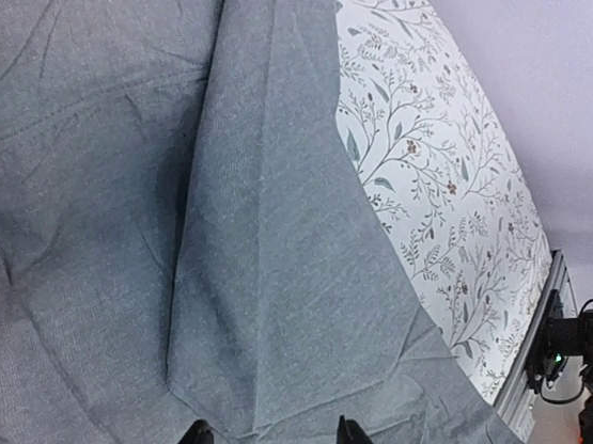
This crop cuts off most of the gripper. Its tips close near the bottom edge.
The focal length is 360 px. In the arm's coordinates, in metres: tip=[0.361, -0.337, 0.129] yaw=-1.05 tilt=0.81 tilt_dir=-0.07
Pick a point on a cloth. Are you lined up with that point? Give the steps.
Cloth: at (160, 235)
Going straight down, the gripper lands at: (170, 376)
Offset right in the picture ≈ -0.010 m
Offset up in the picture ≈ 0.082 m
Picture right, in the arm's axes = (cos(yaw), sin(yaw)) = (cos(-1.05), sin(-1.05)) = (0.498, -0.867)
Picture up, in the arm's axes = (-sin(yaw), cos(yaw)) = (0.867, 0.498)
Move = offset right · picture right + offset up · picture up = -0.010 · (0.498, -0.867) + 0.082 · (0.867, 0.498) = (0.066, 0.050) m
Target = tip + move = (0.361, -0.337) + (0.066, 0.050) = (0.427, -0.287) m
Distance to move = √(0.066² + 0.050²) = 0.083 m
Lined up (within 0.02 m)? 0.083 ≥ 0.02, so no
